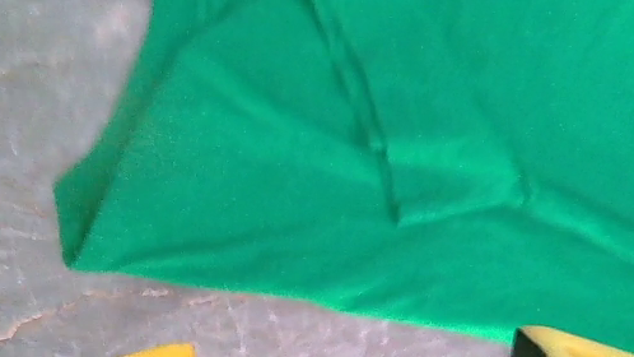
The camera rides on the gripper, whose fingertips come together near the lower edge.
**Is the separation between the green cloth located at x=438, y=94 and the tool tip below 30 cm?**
yep

